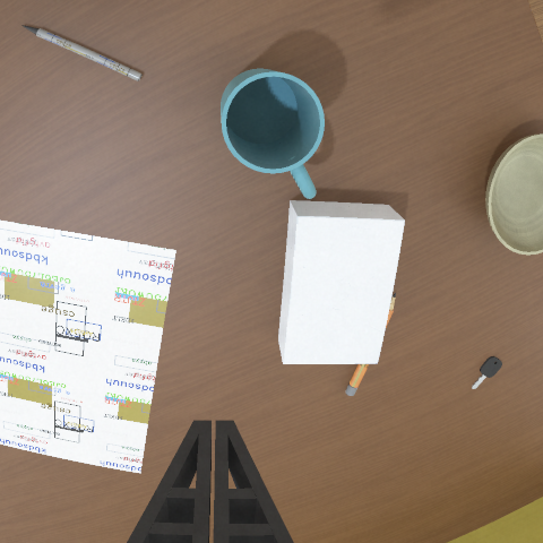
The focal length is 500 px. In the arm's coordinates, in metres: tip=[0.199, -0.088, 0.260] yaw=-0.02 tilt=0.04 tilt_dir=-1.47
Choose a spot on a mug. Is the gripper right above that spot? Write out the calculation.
Mug: at (273, 123)
Spot straight below the gripper: (216, 145)
Error right in the image ~ 0.047 m
Error up in the image ~ 0.020 m
Image right, in the arm's axes = (cos(yaw), sin(yaw)) = (cos(-0.02), sin(-0.02)) = (1.000, -0.020)
Image up, in the arm's axes = (-sin(yaw), cos(yaw)) = (0.020, 1.000)
Move = error right * image right + error up * image up = 0.047 * (1.000, -0.020) + 0.020 * (0.020, 1.000) = (0.047, 0.019) m
Goal = tip + move = (0.199, -0.088) + (0.047, 0.019) = (0.246, -0.069) m
Length of the move = sqrt(0.047**2 + 0.019**2) = 0.051 m
Lined up (within 0.02 m)? 0.051 >= 0.02, so no
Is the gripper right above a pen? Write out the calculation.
Pen: at (85, 52)
Spot straight below the gripper: (216, 145)
Error right in the image ~ -0.107 m
Error up in the image ~ 0.082 m
Image right, in the arm's axes = (cos(yaw), sin(yaw)) = (cos(-0.02), sin(-0.02)) = (1.000, -0.020)
Image up, in the arm's axes = (-sin(yaw), cos(yaw)) = (0.020, 1.000)
Move = error right * image right + error up * image up = -0.107 * (1.000, -0.020) + 0.082 * (0.020, 1.000) = (-0.105, 0.084) m
Goal = tip + move = (0.199, -0.088) + (-0.105, 0.084) = (0.094, -0.004) m
Length of the move = sqrt((-0.105)**2 + 0.084**2) = 0.134 m
Lined up (within 0.02 m)? 0.134 >= 0.02, so no
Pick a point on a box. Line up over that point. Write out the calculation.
Box: at (337, 282)
Spot straight below the gripper: (216, 145)
Error right in the image ~ 0.102 m
Error up in the image ~ -0.105 m
Image right, in the arm's axes = (cos(yaw), sin(yaw)) = (cos(-0.02), sin(-0.02)) = (1.000, -0.020)
Image up, in the arm's axes = (-sin(yaw), cos(yaw)) = (0.020, 1.000)
Move = error right * image right + error up * image up = 0.102 * (1.000, -0.020) + (-0.105) * (0.020, 1.000) = (0.100, -0.107) m
Goal = tip + move = (0.199, -0.088) + (0.100, -0.107) = (0.299, -0.195) m
Length of the move = sqrt(0.100**2 + (-0.107)**2) = 0.146 m
Lined up already (within 0.02 m)? 0.146 >= 0.02, so no
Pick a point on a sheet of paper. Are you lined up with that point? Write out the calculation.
Sheet of paper: at (63, 338)
Spot straight below the gripper: (216, 145)
Error right in the image ~ -0.154 m
Error up in the image ~ -0.192 m
Image right, in the arm's axes = (cos(yaw), sin(yaw)) = (cos(-0.02), sin(-0.02)) = (1.000, -0.020)
Image up, in the arm's axes = (-sin(yaw), cos(yaw)) = (0.020, 1.000)
Move = error right * image right + error up * image up = -0.154 * (1.000, -0.020) + (-0.192) * (0.020, 1.000) = (-0.158, -0.189) m
Goal = tip + move = (0.199, -0.088) + (-0.158, -0.189) = (0.041, -0.277) m
Length of the move = sqrt((-0.158)**2 + (-0.189)**2) = 0.246 m
Lined up (within 0.02 m)? 0.246 >= 0.02, so no
